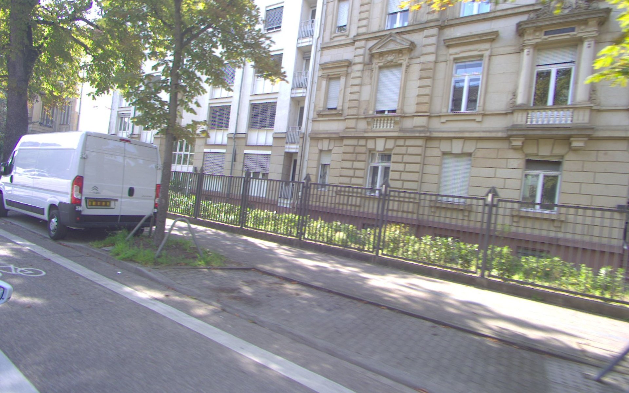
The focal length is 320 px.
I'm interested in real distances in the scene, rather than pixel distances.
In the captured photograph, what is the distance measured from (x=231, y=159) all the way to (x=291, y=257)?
44.3 feet

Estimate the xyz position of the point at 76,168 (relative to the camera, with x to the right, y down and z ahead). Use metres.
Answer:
(-5.17, -0.77, 6.99)

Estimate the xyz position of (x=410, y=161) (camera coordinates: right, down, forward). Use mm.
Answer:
(4122, -1816, 14070)

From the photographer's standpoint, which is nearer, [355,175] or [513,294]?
[513,294]

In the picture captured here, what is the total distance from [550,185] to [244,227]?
1511 cm

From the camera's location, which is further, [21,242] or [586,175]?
[586,175]

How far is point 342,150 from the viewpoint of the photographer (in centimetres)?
1612

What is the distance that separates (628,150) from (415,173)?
22.3 feet

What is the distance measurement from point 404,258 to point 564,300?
4105mm

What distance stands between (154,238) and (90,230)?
1611mm

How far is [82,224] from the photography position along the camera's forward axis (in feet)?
23.6

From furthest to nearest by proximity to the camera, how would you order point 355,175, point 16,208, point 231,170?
point 231,170 → point 355,175 → point 16,208

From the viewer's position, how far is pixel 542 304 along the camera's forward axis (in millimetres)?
6318

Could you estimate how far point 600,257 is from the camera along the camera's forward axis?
35.2ft

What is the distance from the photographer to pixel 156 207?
8604mm

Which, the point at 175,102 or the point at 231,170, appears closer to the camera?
the point at 175,102

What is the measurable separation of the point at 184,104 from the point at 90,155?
2444mm

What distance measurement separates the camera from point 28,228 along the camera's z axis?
339 inches

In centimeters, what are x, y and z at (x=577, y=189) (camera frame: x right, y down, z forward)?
(902, -54, 1113)

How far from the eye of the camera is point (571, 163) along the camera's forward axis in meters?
11.3

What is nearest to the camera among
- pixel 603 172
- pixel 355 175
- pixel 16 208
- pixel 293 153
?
pixel 16 208

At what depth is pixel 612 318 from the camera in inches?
233

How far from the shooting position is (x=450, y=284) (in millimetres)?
7105
